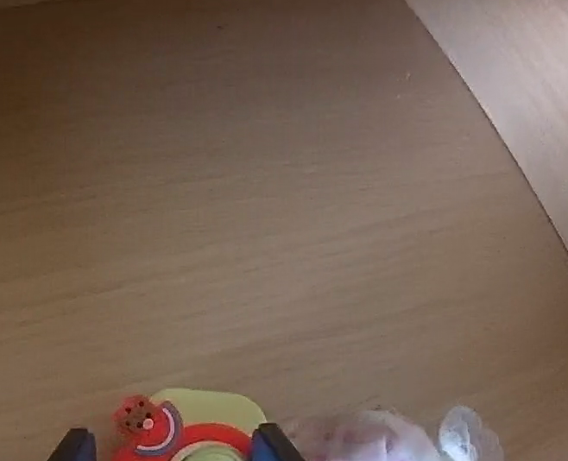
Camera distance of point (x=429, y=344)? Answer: 9.1 inches or so.
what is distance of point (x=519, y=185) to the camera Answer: Somewhere near 11.1 inches.
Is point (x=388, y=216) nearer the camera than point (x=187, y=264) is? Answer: no
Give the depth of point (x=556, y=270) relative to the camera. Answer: The depth is 10.5 inches.
